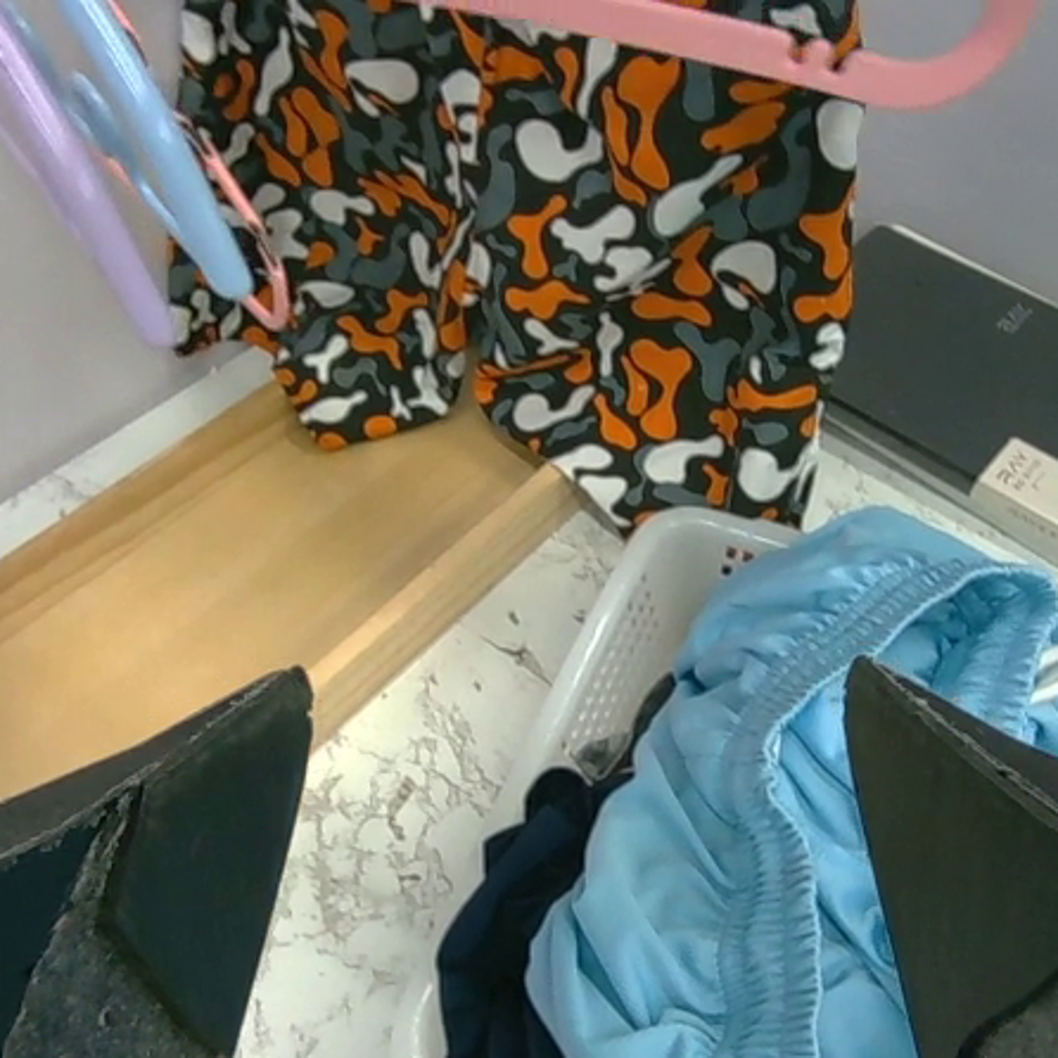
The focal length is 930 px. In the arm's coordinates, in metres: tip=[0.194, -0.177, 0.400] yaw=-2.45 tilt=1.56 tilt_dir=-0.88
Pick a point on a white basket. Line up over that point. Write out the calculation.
White basket: at (632, 622)
Going straight down, the gripper lands at: (593, 1024)
Gap right in the picture ≈ 0.023 m
Gap up in the picture ≈ 0.229 m
Picture right, in the arm's axes = (cos(yaw), sin(yaw)) = (cos(-2.45), sin(-2.45)) = (-0.770, -0.638)
Picture up, in the arm's axes = (-sin(yaw), cos(yaw)) = (0.638, -0.770)
Move = gap right × picture right + gap up × picture up = 0.023 × (-0.770, -0.638) + 0.229 × (0.638, -0.770) = (0.128, -0.191) m
Goal = tip + move = (0.194, -0.177) + (0.128, -0.191) = (0.322, -0.368) m
Length of the move = √(0.128² + (-0.191)²) = 0.230 m
Lined up before moving (within 0.02 m)? 0.230 ≥ 0.02, so no
